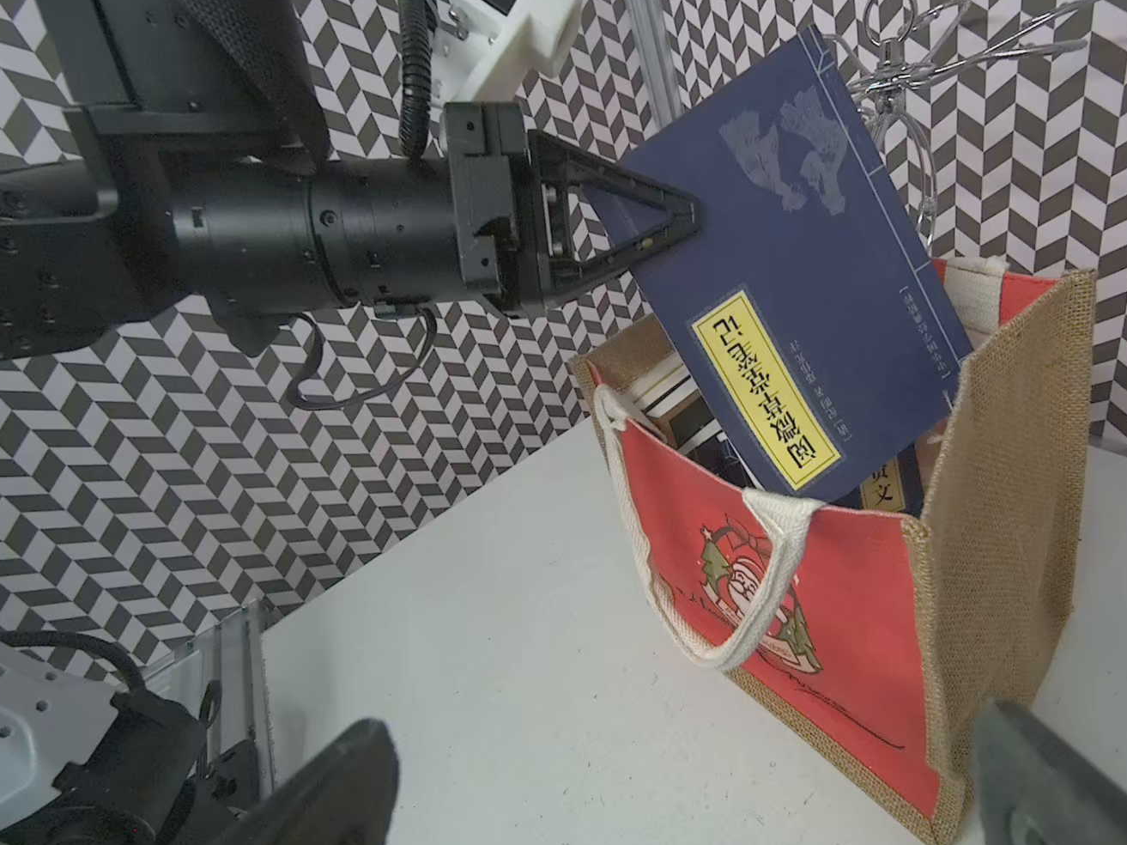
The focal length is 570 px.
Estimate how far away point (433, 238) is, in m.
0.232
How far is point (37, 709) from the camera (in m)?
0.342
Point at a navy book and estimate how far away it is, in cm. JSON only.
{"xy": [802, 303], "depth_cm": 28.5}
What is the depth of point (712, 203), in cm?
27.6
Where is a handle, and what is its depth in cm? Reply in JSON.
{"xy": [784, 514], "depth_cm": 22.7}
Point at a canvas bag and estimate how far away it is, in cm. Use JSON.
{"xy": [916, 622], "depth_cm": 22.9}
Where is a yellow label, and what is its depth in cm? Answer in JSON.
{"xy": [733, 336], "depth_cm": 28.2}
